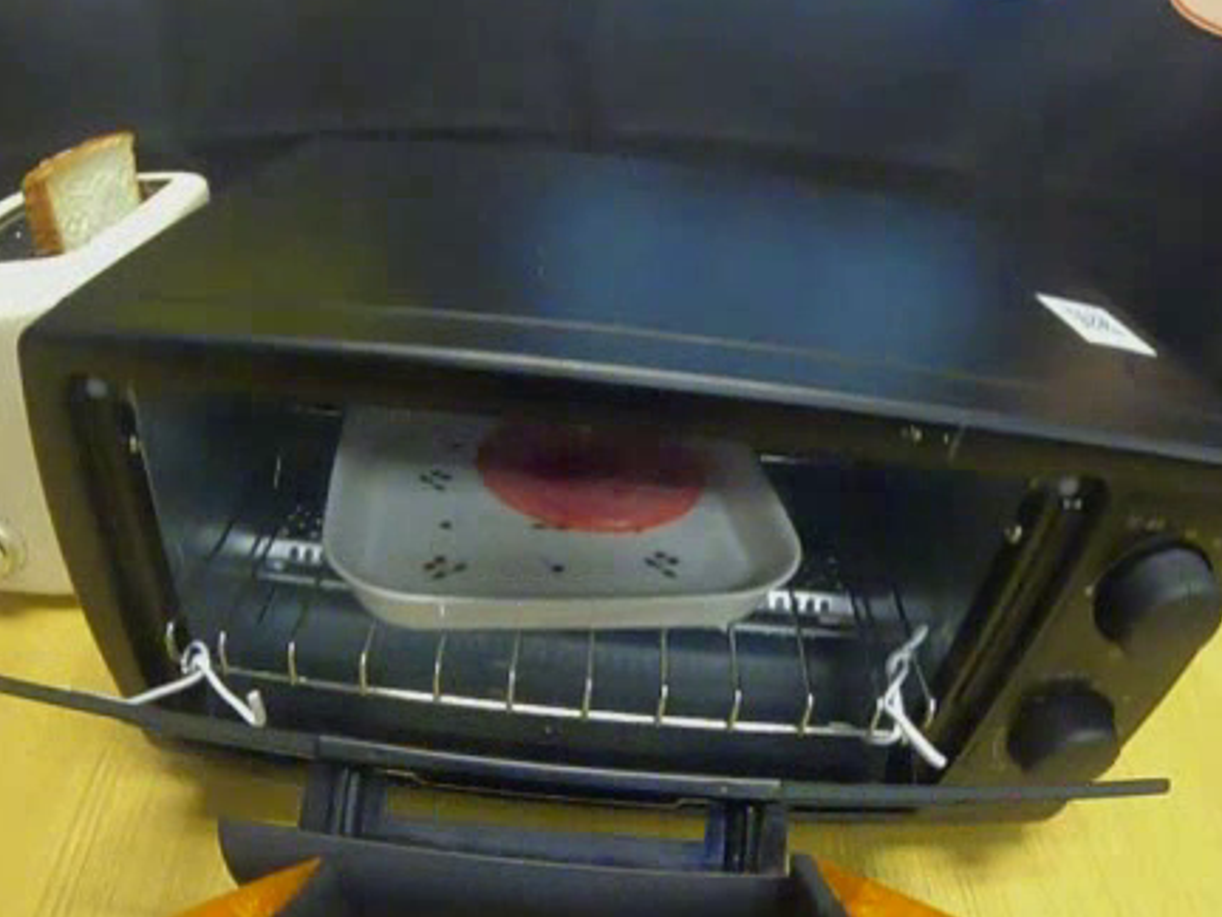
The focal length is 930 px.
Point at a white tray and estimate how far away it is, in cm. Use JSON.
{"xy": [448, 558], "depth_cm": 26.3}
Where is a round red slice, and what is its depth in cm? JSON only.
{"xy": [601, 482], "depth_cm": 30.3}
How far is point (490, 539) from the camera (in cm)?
27.4
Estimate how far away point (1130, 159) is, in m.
0.61
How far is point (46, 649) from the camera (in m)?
0.32
